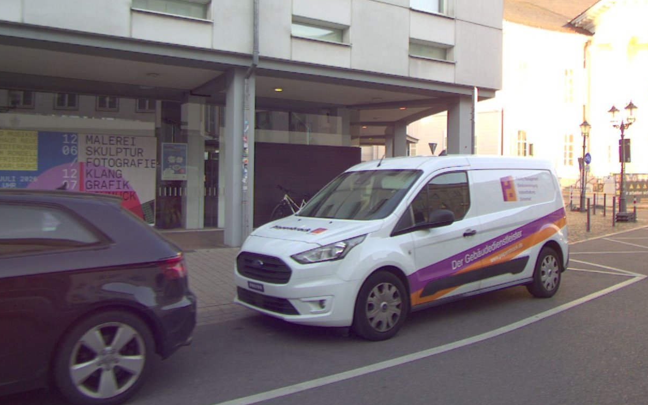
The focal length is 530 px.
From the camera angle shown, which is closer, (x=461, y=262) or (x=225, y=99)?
(x=461, y=262)

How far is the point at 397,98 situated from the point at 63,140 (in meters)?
8.49

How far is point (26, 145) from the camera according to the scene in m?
10.9

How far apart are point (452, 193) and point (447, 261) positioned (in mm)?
825

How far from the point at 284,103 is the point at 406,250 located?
11.0 meters

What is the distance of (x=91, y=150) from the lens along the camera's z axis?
11.6 metres

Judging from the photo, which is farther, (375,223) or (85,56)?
(85,56)

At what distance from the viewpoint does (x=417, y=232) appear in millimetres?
5407

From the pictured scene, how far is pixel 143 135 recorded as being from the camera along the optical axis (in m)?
12.1

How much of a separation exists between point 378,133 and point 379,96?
1220 centimetres

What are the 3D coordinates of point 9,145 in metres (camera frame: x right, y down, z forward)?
(-6.54, -1.14, 10.69)

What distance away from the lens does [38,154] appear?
11.0 m

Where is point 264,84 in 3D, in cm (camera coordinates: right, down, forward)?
(-143, -274, 1261)

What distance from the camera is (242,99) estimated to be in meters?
10.4

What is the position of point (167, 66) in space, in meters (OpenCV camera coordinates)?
(-3.21, -2.67, 10.53)

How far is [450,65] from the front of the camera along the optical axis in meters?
13.1

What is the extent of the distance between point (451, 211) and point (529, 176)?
173 centimetres

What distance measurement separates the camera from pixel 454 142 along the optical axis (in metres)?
14.0

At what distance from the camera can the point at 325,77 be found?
11975 millimetres

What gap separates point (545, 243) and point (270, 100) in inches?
375

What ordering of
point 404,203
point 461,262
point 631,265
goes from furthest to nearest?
1. point 631,265
2. point 461,262
3. point 404,203

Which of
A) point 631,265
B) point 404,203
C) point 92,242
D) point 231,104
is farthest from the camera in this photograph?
point 231,104
